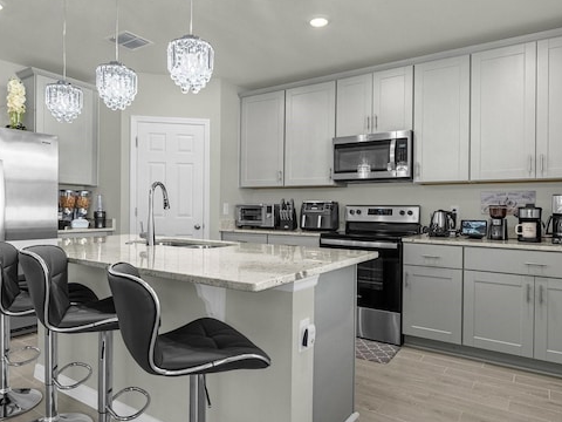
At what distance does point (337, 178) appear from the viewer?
13.8 ft

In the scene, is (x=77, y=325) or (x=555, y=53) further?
(x=555, y=53)

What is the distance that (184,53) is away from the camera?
6.92ft

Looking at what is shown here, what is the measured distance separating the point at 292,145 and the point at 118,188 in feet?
6.30

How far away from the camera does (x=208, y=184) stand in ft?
15.3

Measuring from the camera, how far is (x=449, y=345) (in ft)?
11.0

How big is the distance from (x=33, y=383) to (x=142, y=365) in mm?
1931

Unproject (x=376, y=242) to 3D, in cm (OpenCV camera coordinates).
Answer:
(81, 27, 358)

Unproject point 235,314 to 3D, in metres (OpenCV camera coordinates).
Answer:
(-0.19, 0.45, 1.79)

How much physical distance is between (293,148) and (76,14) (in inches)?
92.2

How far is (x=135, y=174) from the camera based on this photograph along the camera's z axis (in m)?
4.50

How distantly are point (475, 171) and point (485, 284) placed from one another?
97 centimetres

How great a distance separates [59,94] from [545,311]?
3554 mm

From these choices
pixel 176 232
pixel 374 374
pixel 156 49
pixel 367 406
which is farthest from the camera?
pixel 176 232

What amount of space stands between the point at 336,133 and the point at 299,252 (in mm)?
2351

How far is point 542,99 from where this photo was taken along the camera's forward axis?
3236 mm

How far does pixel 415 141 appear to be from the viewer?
3.83m

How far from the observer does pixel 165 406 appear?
2.06 metres

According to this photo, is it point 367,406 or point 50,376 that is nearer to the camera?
point 50,376

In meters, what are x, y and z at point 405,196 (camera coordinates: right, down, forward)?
(1.24, -0.14, 4.17)

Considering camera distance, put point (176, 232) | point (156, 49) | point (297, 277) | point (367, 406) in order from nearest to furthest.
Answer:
point (297, 277) < point (367, 406) < point (156, 49) < point (176, 232)

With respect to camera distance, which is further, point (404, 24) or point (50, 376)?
point (404, 24)

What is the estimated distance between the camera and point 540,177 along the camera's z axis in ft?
10.7
